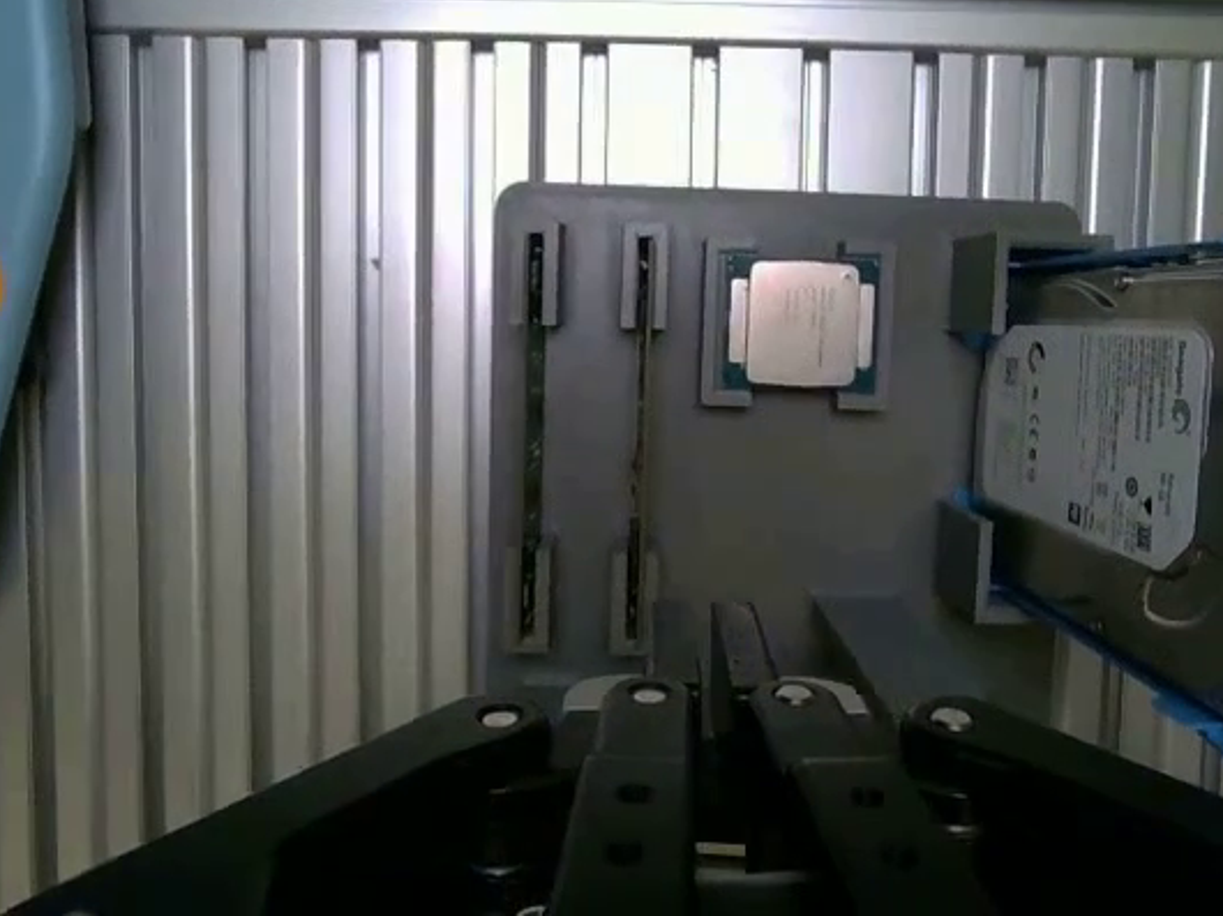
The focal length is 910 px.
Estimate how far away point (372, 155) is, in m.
0.325
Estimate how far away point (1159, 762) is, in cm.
34.3
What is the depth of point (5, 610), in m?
0.330
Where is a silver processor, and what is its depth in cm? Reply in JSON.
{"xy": [799, 324], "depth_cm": 30.8}
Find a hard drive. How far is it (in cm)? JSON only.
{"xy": [1134, 469], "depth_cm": 22.8}
